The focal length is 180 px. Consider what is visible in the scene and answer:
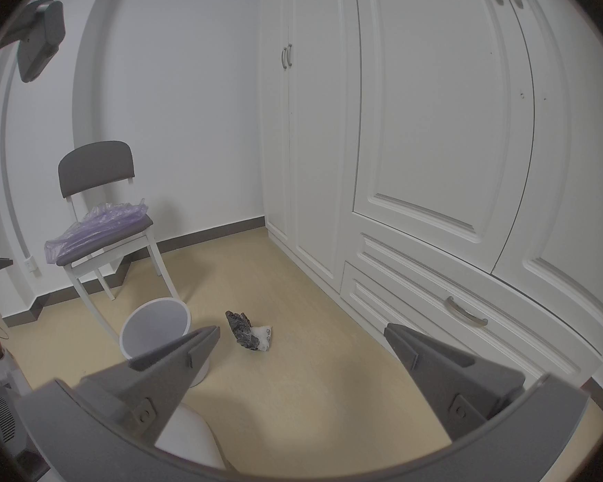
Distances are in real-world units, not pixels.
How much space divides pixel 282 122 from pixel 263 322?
89.7cm

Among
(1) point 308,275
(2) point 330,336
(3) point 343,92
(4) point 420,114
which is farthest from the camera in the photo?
(1) point 308,275

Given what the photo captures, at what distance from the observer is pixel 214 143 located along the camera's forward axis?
3.403 ft

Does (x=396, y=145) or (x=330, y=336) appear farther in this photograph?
(x=330, y=336)

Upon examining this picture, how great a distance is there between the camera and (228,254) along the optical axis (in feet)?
3.69

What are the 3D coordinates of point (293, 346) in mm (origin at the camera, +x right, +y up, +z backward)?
(-29, -386, -599)

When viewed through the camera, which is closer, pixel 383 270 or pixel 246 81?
pixel 383 270

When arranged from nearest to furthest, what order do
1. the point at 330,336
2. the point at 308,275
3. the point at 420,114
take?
the point at 420,114 → the point at 330,336 → the point at 308,275

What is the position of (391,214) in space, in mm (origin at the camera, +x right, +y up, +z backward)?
(230, 69, -426)

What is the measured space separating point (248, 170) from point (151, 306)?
1.09m

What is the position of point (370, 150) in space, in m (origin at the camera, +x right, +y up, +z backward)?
(0.182, 0.239, -0.423)

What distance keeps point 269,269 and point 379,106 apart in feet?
2.95

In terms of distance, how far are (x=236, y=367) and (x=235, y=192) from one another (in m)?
1.13

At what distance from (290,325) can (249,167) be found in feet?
3.61

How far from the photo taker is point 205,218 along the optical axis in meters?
1.21

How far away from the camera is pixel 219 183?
1.17m

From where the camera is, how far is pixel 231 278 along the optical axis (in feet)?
3.03

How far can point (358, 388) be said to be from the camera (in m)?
0.45

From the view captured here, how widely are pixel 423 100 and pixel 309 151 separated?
0.44 metres

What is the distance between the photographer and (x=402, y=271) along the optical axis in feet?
1.41

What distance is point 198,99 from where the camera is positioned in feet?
2.78

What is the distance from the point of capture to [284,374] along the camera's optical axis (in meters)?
0.50

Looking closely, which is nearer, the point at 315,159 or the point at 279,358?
the point at 279,358
